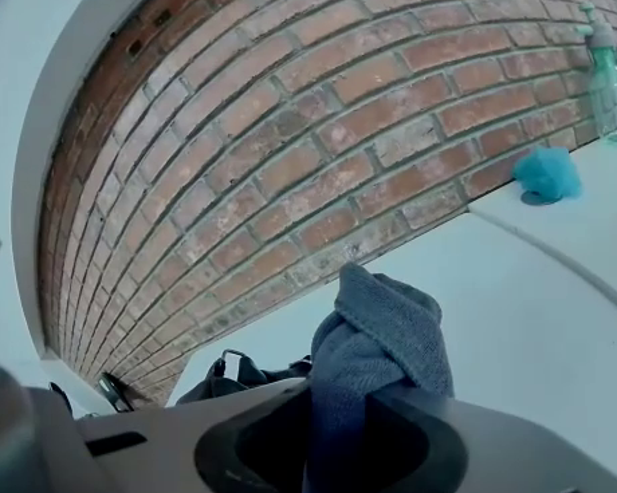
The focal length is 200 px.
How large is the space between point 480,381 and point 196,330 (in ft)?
2.03

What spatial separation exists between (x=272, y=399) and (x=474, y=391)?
0.16m

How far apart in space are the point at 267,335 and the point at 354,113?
1.385 feet

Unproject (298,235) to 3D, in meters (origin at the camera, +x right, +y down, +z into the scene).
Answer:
(-0.018, -0.021, 0.371)

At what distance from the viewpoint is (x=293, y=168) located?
33.0 cm

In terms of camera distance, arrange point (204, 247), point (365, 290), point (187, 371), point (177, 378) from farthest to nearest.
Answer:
point (177, 378), point (187, 371), point (204, 247), point (365, 290)

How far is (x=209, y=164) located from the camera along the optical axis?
0.34 m

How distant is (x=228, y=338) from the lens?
47.5 cm

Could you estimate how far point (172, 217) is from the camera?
38.5cm

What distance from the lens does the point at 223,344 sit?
0.46 meters

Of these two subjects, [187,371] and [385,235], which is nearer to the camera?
[385,235]

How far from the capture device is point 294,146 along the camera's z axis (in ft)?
1.04

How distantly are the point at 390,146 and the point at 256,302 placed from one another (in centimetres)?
40.3

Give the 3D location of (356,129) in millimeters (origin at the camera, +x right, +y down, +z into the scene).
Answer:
(70, -186, 296)

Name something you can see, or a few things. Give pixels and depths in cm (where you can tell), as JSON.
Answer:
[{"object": "backpack", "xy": [236, 370]}, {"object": "cloth", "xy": [382, 330], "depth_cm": 8.6}]

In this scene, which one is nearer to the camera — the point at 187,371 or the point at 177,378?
the point at 187,371

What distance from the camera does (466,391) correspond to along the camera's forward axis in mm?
107

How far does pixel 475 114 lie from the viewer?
0.25 meters
